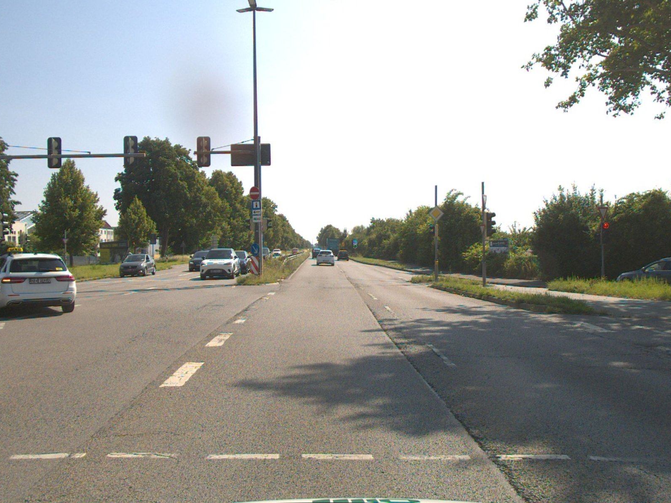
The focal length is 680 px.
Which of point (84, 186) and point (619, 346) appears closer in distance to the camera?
point (619, 346)

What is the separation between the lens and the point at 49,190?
68095 millimetres

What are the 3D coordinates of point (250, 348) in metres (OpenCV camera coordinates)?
(-1.28, 1.39, 10.12)

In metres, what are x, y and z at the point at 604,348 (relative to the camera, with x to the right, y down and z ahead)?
(4.02, 1.38, 10.13)

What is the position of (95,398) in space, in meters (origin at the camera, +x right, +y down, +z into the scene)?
(-2.43, 1.42, 6.83)

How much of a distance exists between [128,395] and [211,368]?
162 centimetres

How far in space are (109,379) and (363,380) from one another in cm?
298

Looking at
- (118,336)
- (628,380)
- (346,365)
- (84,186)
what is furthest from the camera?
(84,186)

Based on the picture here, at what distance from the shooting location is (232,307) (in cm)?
1711

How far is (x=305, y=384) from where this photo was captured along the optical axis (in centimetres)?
758

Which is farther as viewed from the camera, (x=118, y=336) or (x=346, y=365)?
(x=118, y=336)

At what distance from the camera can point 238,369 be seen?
27.6ft

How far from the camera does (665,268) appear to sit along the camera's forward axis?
2666cm

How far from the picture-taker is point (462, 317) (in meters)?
14.6

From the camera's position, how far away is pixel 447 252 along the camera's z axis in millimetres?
59159

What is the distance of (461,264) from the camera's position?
5683 cm

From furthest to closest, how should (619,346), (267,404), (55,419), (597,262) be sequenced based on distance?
(597,262)
(619,346)
(267,404)
(55,419)

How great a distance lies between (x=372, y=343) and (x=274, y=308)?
6.67m

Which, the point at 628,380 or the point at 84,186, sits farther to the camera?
the point at 84,186

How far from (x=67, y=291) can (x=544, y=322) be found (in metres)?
10.8

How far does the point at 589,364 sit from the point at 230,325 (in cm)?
685

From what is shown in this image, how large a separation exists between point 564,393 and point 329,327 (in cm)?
619

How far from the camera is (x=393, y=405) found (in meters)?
6.61
